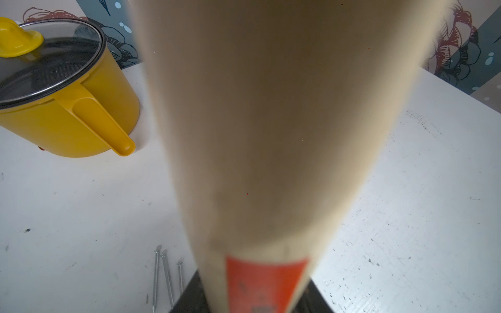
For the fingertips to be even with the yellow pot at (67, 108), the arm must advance 0.13 m.
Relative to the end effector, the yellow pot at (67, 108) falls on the left.
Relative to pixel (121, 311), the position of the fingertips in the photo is higher.
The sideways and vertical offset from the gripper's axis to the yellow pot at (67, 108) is 0.20 m left and 0.04 m up.
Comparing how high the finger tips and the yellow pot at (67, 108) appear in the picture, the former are lower.
